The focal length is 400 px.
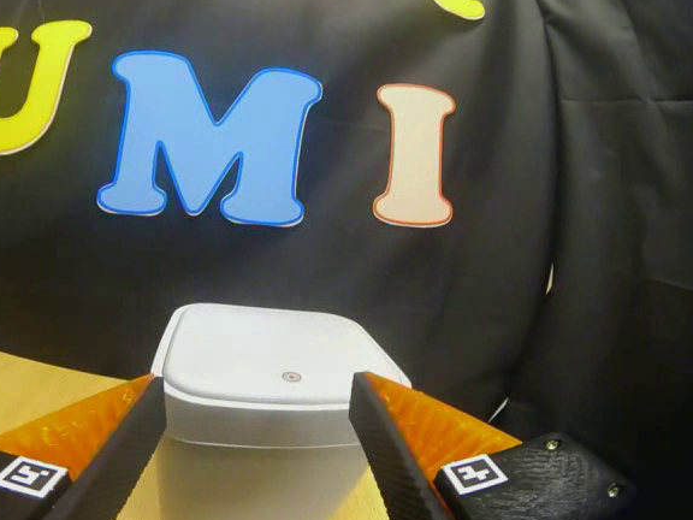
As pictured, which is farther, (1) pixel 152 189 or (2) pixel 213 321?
(1) pixel 152 189

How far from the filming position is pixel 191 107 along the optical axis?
51.2 centimetres

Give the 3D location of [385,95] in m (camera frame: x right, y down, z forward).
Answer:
(0.082, -0.326, 0.626)

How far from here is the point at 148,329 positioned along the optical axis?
57.3 cm

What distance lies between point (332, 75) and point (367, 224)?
0.988 feet

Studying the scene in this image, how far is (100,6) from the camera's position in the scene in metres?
0.413

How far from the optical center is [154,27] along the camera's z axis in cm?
46.1

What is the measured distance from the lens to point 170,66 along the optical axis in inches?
19.01

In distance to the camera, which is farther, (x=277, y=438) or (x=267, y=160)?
(x=267, y=160)

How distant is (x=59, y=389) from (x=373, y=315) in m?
0.580

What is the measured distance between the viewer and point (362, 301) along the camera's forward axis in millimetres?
697

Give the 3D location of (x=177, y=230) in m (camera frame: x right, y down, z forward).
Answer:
(-0.262, -0.049, 0.554)

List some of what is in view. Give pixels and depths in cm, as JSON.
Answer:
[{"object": "black cloth wall", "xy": [584, 259], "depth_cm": 71.2}]

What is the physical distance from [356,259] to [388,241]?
6.8cm

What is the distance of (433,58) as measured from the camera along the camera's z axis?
0.649 m

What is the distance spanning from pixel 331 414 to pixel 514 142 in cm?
72.3

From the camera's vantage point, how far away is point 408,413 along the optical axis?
0.420 feet

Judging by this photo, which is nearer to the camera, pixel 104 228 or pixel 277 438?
pixel 277 438
